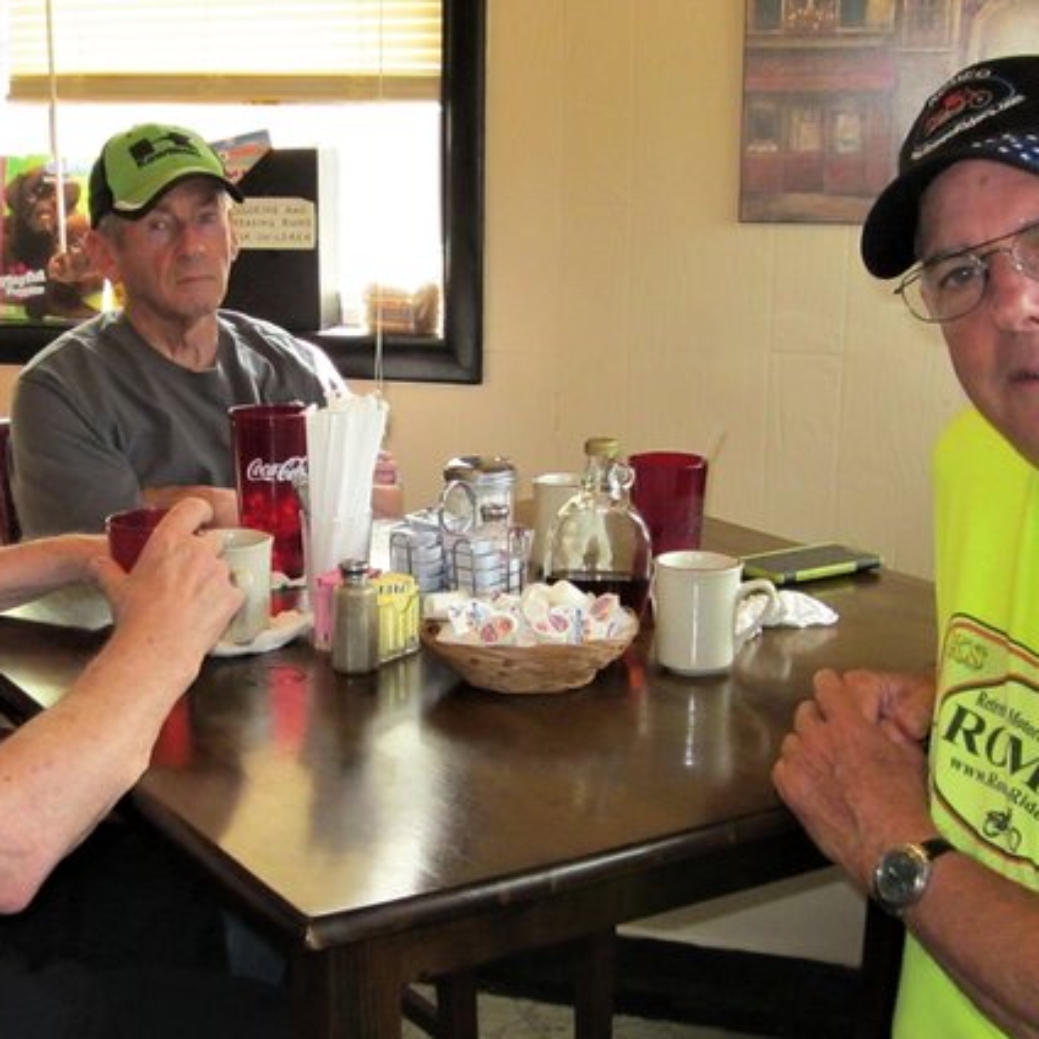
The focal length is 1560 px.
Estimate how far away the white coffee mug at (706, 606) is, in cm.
154.5
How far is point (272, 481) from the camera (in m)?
1.811
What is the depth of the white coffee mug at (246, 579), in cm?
161.7
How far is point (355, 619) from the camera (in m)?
1.545
